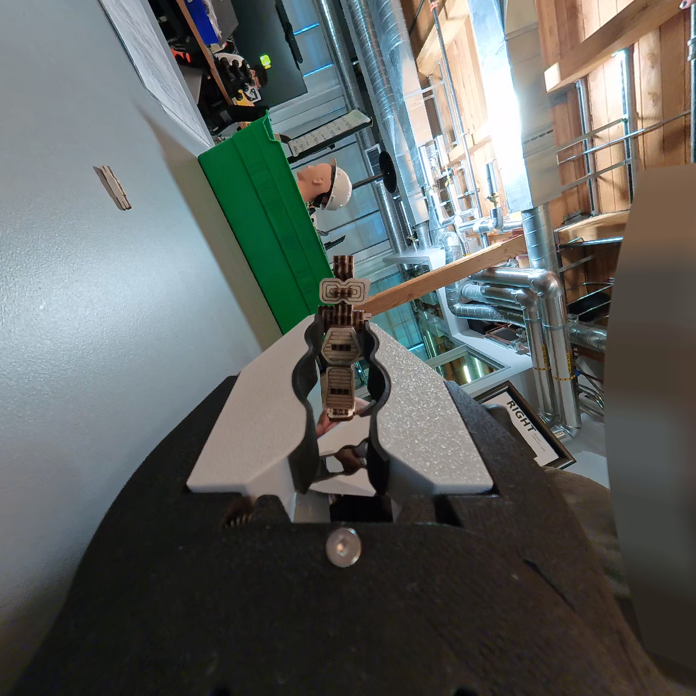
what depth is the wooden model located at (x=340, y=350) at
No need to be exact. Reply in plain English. The depth of the wooden model located at (x=340, y=350) is 140 millimeters.
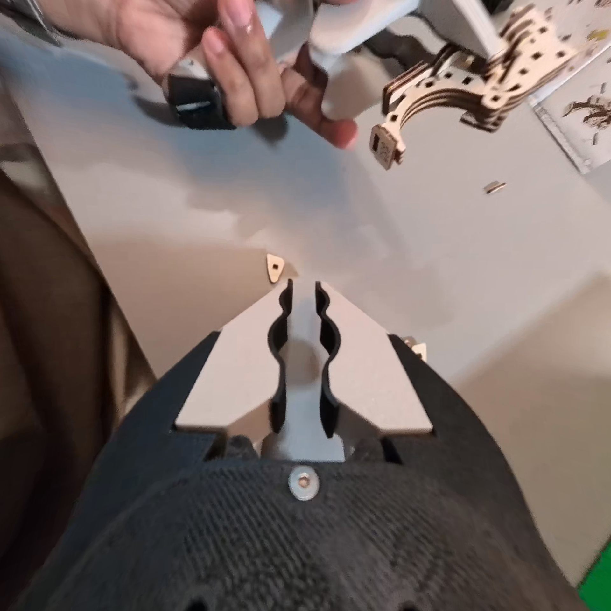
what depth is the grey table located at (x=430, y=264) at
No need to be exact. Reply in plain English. The depth of the grey table located at (x=430, y=264) is 195 millimeters.
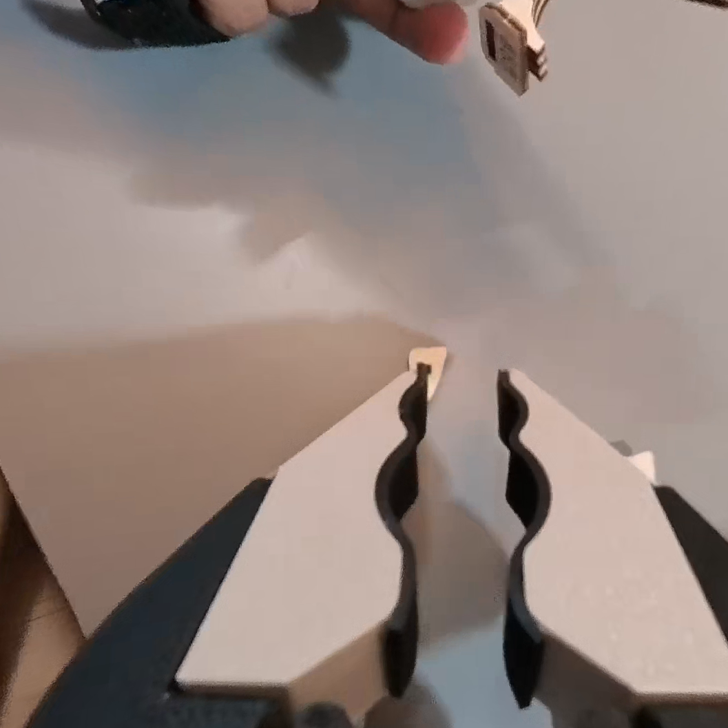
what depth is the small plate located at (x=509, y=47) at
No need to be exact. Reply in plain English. The depth of the small plate located at (x=509, y=47) is 134 millimeters.
